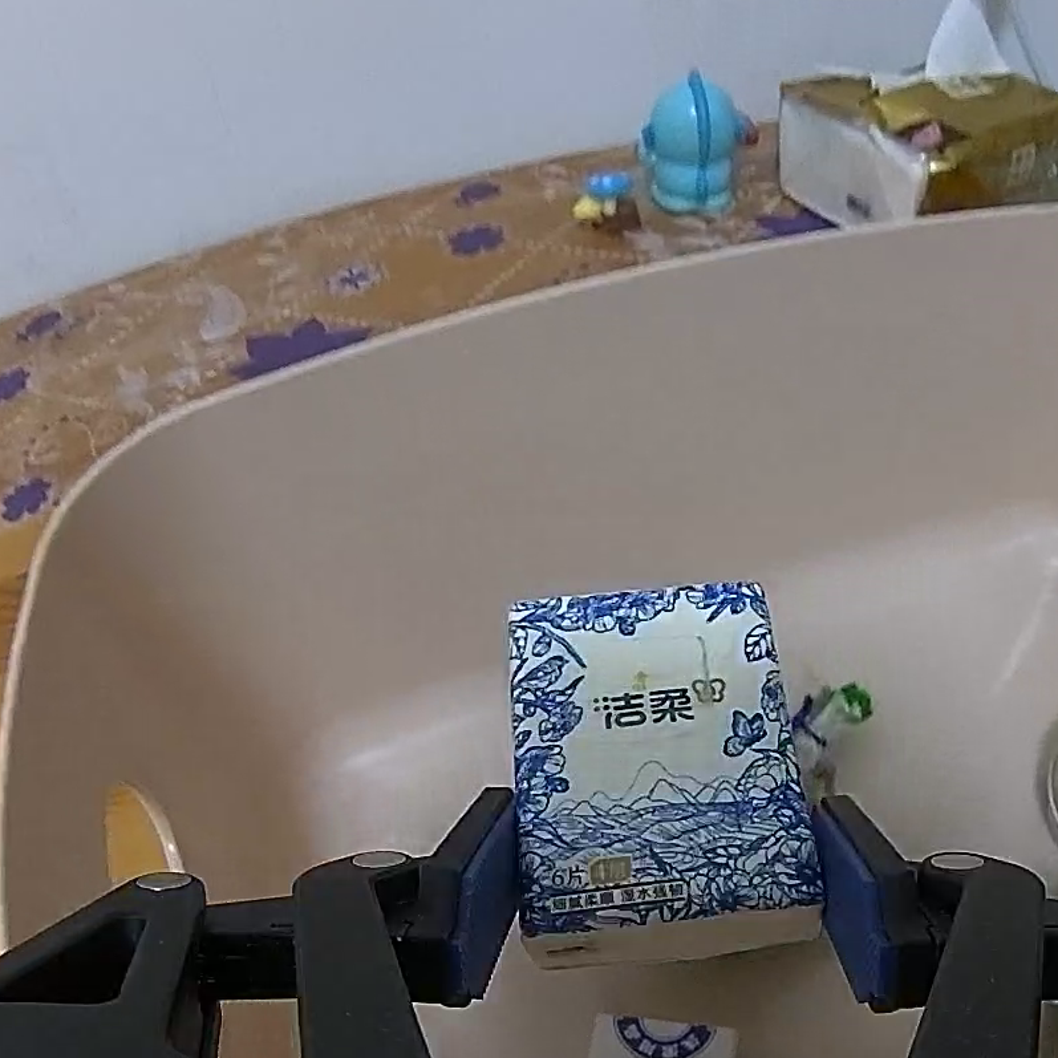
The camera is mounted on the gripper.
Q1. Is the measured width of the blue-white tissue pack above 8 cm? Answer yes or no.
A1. No

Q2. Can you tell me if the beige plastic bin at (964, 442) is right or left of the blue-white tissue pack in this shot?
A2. Right

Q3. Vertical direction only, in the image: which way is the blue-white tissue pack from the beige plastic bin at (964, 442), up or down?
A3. Down

